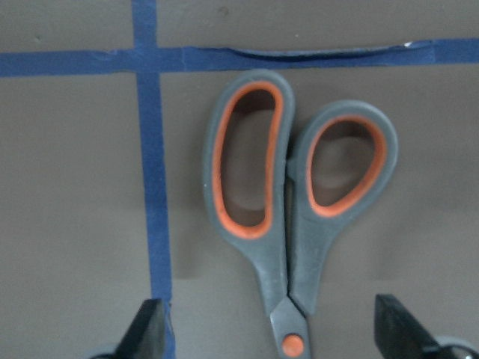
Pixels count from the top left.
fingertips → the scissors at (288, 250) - 0.029 m
